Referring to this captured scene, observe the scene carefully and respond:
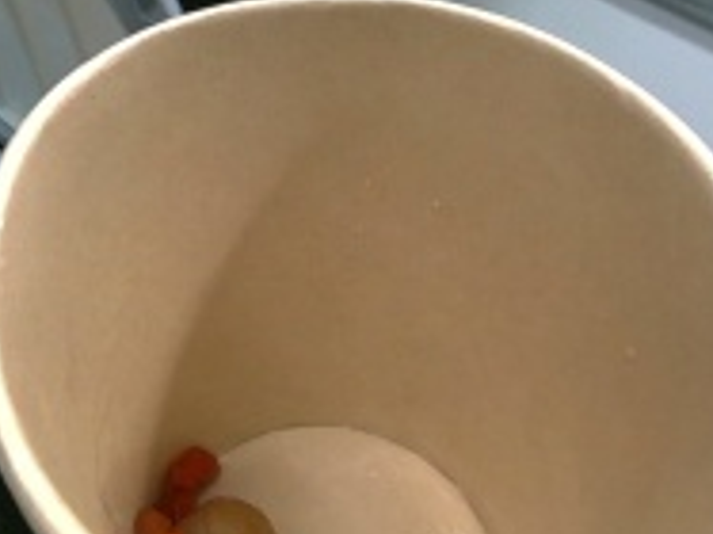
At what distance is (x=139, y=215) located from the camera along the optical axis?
0.10m

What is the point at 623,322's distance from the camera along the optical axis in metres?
0.10

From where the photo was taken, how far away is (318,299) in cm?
13.8

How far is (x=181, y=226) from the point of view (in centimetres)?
10.7

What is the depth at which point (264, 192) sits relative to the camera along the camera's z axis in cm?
11.7

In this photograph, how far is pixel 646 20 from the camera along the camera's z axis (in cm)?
144.1

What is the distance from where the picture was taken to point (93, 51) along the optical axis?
0.22 m

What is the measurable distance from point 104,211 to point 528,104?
0.05 m

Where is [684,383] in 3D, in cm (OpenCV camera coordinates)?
(3.2, 1.1, 8.6)

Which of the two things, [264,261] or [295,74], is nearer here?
[295,74]

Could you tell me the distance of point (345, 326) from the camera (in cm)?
14.2

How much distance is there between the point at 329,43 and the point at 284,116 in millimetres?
12

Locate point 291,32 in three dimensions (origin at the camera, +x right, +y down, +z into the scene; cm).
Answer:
(-0.8, -2.8, 9.5)

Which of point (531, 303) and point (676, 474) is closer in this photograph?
point (676, 474)

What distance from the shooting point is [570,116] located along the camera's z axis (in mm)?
96

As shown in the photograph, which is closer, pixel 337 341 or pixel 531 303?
pixel 531 303

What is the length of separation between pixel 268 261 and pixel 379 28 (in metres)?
0.04

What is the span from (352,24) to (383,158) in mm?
23

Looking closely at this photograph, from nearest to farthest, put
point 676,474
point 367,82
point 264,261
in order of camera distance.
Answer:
point 676,474 < point 367,82 < point 264,261

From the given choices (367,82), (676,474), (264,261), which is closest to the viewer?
(676,474)

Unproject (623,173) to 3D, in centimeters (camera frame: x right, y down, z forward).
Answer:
(2.8, -1.0, 9.3)

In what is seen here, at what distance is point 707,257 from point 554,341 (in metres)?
0.03

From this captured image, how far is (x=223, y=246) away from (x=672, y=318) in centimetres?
6.0
